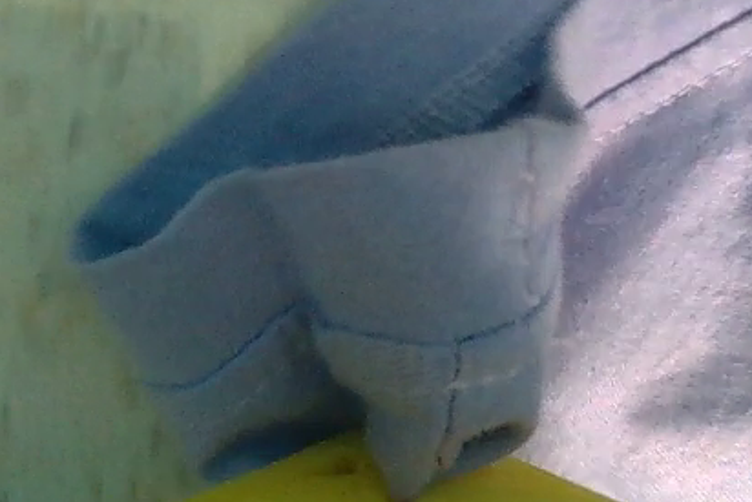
sideways offset the inside-out t-shirt at (720, 316) vs gripper
A) left 0.050 m B) right 0.050 m
Answer: B
how far is the inside-out t-shirt at (720, 316) off the gripper line vertically in the hand cam
Answer: Up 0.006 m
In gripper-forward terms, how far away is the inside-out t-shirt at (720, 316) from the tips?
A) 0.075 m B) 0.025 m C) 0.043 m
Answer: B
